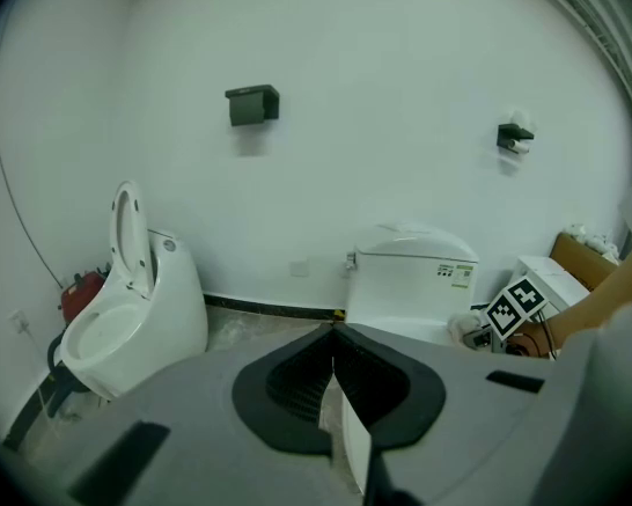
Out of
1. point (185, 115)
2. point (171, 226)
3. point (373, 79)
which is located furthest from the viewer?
point (171, 226)

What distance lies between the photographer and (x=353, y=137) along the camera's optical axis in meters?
0.56

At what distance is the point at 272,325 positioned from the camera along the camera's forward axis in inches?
37.63

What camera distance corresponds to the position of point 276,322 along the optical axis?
0.98 meters

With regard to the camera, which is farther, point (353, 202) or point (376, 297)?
point (353, 202)

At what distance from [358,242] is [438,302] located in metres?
0.31

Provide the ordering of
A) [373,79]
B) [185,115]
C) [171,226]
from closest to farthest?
[373,79], [185,115], [171,226]

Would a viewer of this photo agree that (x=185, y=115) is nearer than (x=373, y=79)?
No

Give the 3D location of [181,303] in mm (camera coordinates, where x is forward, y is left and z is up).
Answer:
(573, 511, -201)

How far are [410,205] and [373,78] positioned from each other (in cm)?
52.1

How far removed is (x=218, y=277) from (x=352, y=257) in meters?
0.81

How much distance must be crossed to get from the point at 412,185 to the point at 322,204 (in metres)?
0.38

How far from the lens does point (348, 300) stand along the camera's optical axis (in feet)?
1.67

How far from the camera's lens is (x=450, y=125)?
18.62 inches

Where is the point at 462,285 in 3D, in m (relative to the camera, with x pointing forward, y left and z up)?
(0.416, -0.424, -0.104)

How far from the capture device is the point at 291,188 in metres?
0.67

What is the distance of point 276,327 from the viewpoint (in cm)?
94.8

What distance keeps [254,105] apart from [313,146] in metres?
0.26

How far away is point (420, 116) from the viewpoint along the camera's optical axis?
48.0cm

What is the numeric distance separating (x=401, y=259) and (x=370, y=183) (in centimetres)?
34.7

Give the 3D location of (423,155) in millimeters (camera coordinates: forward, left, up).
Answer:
(549, -415, 374)

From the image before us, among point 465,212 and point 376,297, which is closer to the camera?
point 376,297

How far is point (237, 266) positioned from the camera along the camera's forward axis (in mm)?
888
